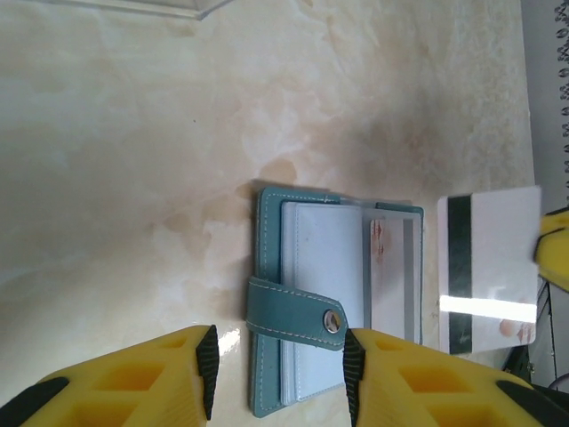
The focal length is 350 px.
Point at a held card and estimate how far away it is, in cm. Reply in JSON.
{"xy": [489, 258], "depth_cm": 17.3}
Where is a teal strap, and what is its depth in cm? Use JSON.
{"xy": [289, 311], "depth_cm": 14.6}
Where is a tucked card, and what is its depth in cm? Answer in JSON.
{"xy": [396, 277], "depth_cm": 22.7}
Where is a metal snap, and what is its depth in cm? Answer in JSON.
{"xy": [333, 321], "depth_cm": 15.2}
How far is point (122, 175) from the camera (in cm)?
12.1
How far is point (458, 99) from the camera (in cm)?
34.3
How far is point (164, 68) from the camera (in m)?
0.133
